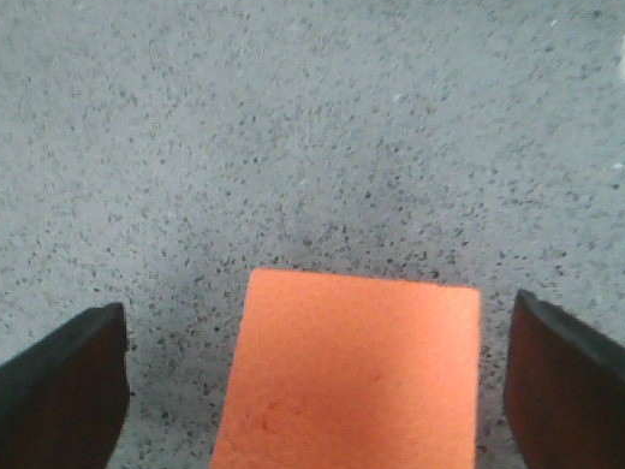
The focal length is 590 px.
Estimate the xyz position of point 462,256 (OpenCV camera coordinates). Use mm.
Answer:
(54, 8, 213)

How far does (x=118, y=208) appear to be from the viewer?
0.820 feet

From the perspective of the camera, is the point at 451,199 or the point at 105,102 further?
the point at 105,102

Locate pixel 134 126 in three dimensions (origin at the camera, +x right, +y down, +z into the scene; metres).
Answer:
(-0.081, -0.049, 0.267)

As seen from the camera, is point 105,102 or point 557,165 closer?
point 557,165

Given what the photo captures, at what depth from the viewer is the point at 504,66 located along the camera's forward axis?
0.802 ft

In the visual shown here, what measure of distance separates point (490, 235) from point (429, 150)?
43 mm

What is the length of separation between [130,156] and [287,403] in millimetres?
159

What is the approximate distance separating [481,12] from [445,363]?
18.1 centimetres

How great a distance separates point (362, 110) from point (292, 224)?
59 millimetres

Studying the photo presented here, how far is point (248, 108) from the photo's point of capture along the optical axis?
260 mm

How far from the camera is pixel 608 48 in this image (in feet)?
0.783

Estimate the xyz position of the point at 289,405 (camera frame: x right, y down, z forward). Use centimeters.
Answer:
(-0.6, 4.0, 14.1)

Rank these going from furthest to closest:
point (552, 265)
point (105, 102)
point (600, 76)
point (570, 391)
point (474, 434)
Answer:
1. point (105, 102)
2. point (600, 76)
3. point (552, 265)
4. point (474, 434)
5. point (570, 391)

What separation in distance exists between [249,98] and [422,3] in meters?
0.091

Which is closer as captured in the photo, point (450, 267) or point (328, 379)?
point (328, 379)

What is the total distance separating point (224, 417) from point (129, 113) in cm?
17.4

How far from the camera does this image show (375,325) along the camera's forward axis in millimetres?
146

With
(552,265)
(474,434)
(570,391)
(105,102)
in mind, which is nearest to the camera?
(570,391)

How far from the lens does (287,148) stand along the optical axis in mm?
247

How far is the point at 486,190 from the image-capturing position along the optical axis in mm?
222

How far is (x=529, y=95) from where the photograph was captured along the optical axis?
0.236 meters

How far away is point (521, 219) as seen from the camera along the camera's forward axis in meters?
0.215
